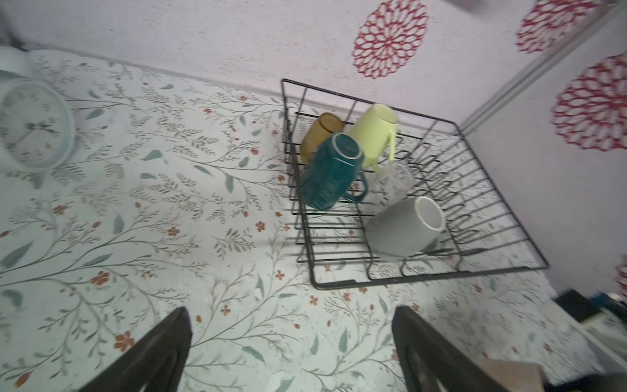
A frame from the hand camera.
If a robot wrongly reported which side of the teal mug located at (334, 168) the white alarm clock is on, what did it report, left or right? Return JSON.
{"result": "right"}
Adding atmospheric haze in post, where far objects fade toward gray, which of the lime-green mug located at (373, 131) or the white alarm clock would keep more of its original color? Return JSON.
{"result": "the white alarm clock"}
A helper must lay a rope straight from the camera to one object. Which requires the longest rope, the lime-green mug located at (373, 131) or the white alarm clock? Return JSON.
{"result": "the lime-green mug"}
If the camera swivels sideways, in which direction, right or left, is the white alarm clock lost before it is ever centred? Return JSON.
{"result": "right"}
